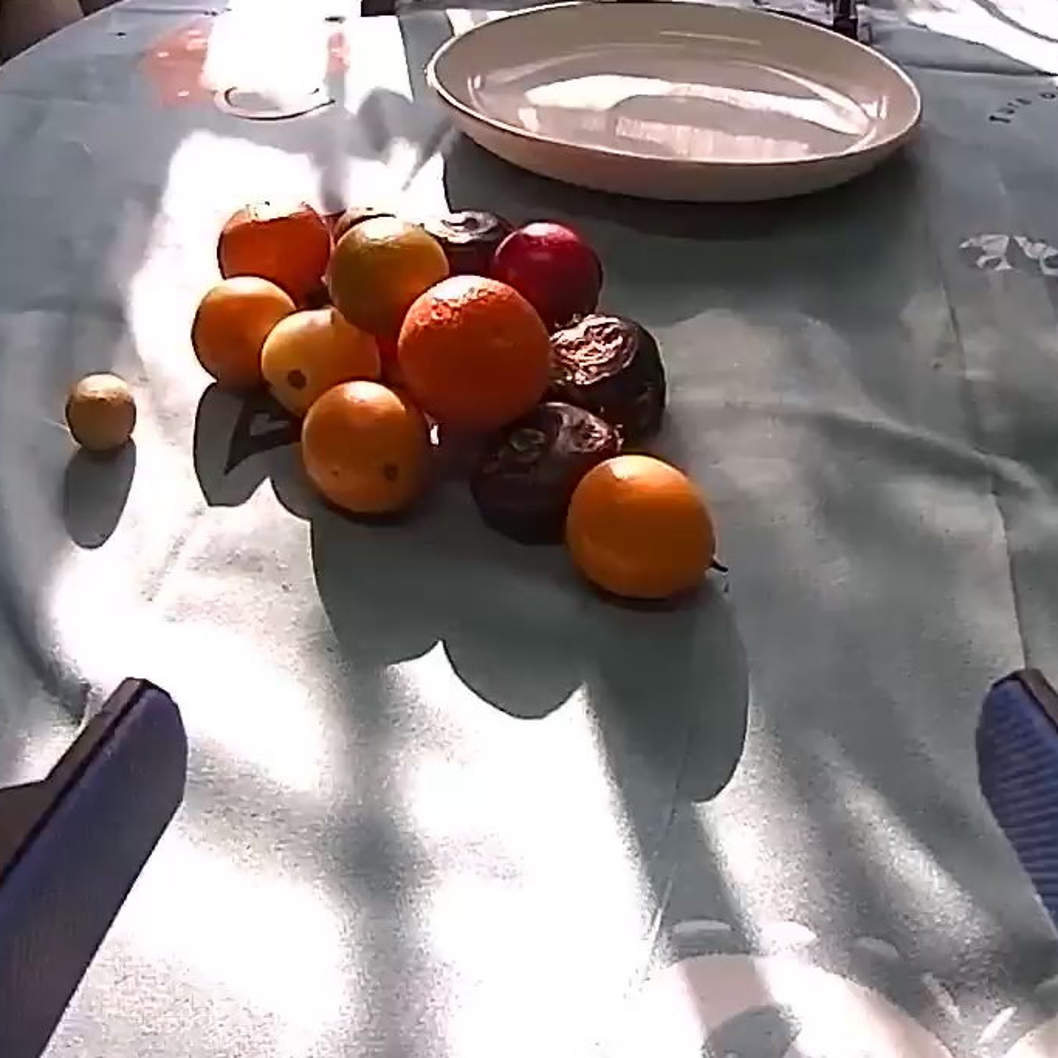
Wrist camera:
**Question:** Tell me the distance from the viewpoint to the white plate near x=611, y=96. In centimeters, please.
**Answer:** ~50.8 centimeters.

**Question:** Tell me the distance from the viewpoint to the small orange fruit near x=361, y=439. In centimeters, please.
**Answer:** ~25.7 centimeters.

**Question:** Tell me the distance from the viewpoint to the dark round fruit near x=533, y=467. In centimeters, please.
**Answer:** ~26.1 centimeters.

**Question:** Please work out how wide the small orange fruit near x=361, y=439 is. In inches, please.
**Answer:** ~1.5 inches.

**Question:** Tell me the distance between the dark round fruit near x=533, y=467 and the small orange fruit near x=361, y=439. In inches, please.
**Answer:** ~1.9 inches.

